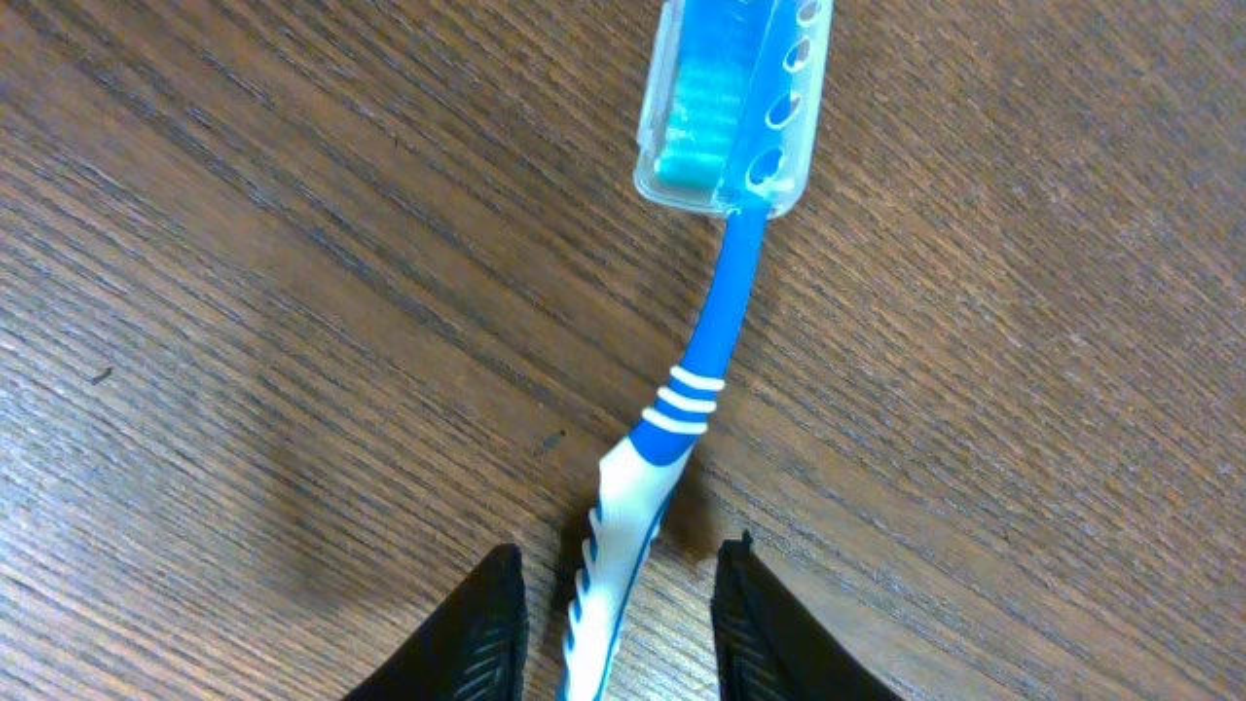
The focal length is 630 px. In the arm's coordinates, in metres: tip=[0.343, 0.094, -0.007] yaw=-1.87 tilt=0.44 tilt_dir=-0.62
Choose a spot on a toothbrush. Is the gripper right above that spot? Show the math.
Toothbrush: pixel (736, 67)
Going straight down, the gripper lands at: (617, 572)
Offset right in the image ≈ 0.013 m
Offset up in the image ≈ 0.072 m
Image right, in the arm's axes = (cos(yaw), sin(yaw)) = (cos(-1.87), sin(-1.87)) = (-0.295, -0.956)
Image up, in the arm's axes = (-sin(yaw), cos(yaw)) = (0.956, -0.295)
Move = offset right × image right + offset up × image up = 0.013 × (-0.295, -0.956) + 0.072 × (0.956, -0.295) = (0.065, -0.034) m
New position = tip + move = (0.343, 0.094) + (0.065, -0.034) = (0.408, 0.060) m
Length of the move = √(0.065² + (-0.034)²) = 0.073 m
Lined up (within 0.02 m)? 0.073 ≥ 0.02, so no
